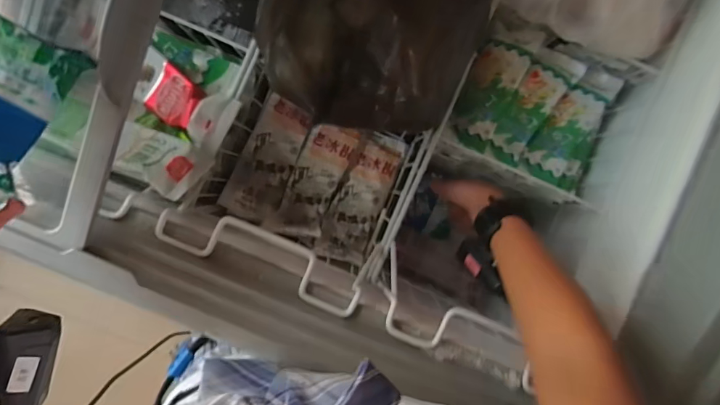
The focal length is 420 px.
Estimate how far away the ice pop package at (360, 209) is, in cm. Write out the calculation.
Opposite edges: (382, 136), (336, 260)
True size ≈ 16.7 cm
Apparent size = √((382 - 336)² + (260 - 136)²) = 132 px
Depth = focal length · true size / apparent size = 420 · 16.7 / 132 = 53.1 cm
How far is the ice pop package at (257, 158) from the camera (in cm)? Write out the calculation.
Opposite edges: (295, 106), (241, 217)
True size ≈ 15.5 cm
Apparent size = √((295 - 241)² + (217 - 106)²) = 123 px
Depth = focal length · true size / apparent size = 420 · 15.5 / 123 = 52.9 cm
